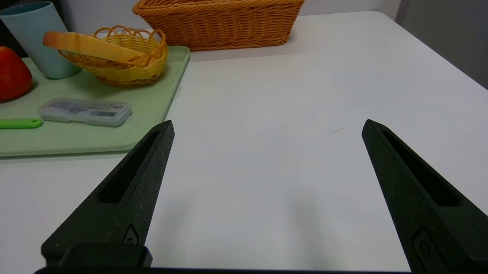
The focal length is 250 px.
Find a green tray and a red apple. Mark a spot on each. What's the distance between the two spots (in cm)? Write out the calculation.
Green tray: at (60, 138), depth ~ 29.1 cm
Red apple: at (16, 76), depth ~ 36.3 cm
Difference across the image ~ 15.1 cm
Depth difference = 36.3 - 29.1 = 7.2 cm
Total distance = sqrt(difference across the image**2 + depth difference**2) = sqrt(15.1**2 + 7.2**2) = 16.7 cm
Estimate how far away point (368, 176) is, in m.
0.218
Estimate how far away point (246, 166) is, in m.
0.238
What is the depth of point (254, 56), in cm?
42.3
